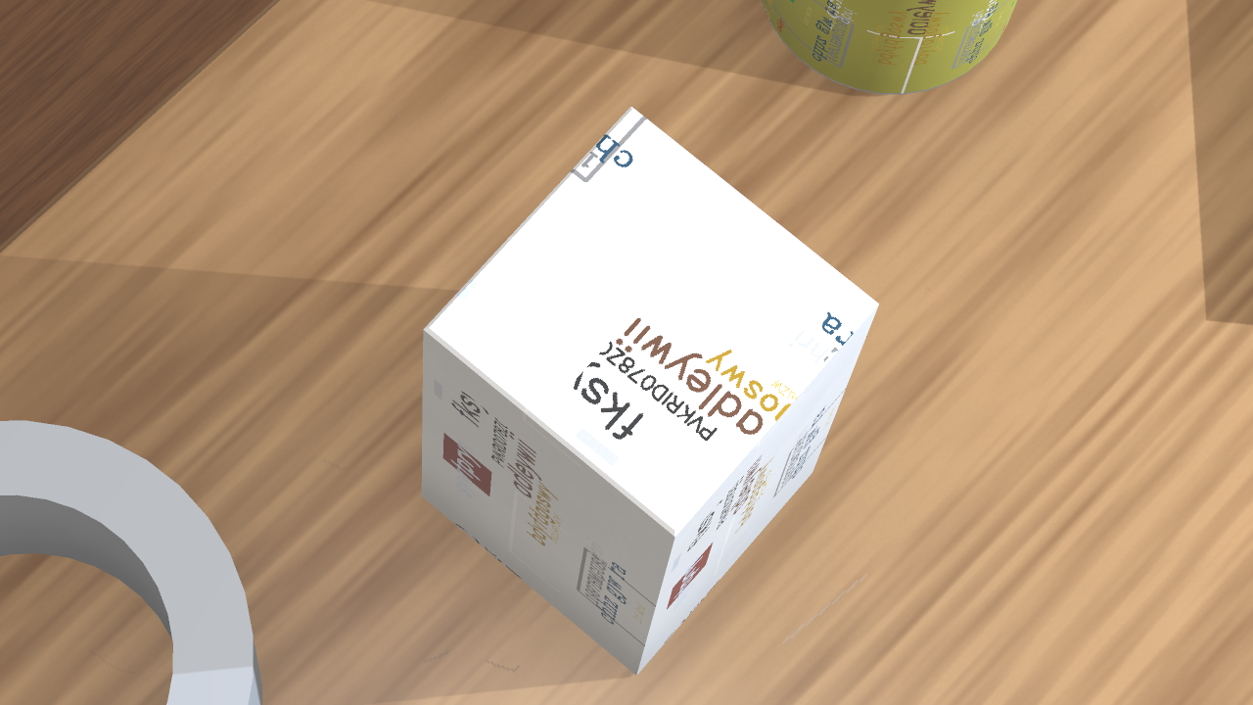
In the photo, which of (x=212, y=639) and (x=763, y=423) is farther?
(x=212, y=639)

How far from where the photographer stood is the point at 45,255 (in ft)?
2.600

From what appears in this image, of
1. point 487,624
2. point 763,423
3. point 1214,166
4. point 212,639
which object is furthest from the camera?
point 1214,166

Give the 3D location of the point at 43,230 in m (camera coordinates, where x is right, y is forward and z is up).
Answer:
(-0.142, 0.794, 0.030)

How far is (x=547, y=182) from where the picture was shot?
31.77 inches

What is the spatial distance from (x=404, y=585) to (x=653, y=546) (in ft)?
0.382

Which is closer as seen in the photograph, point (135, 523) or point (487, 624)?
point (135, 523)

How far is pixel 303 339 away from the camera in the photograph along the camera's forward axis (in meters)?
0.789

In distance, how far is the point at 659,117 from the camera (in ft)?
2.673

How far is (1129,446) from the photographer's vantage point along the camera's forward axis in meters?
0.794

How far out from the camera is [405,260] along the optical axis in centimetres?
79.8

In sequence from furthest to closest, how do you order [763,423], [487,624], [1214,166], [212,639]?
[1214,166]
[487,624]
[212,639]
[763,423]

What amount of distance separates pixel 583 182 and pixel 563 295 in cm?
2.5

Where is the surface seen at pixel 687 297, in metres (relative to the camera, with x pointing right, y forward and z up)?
(0.013, 0.670, 0.011)

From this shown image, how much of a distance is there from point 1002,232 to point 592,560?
0.159 meters

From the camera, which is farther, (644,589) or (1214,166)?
(1214,166)

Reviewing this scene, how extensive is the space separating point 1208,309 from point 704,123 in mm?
133

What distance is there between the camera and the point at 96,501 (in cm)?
72.3

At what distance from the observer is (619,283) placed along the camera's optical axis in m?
0.671

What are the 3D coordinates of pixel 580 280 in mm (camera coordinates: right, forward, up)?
(-10, 670, 15)

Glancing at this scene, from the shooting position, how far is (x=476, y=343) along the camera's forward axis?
26.16 inches

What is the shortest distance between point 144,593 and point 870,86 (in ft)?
0.719

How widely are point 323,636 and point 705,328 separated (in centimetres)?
14.9
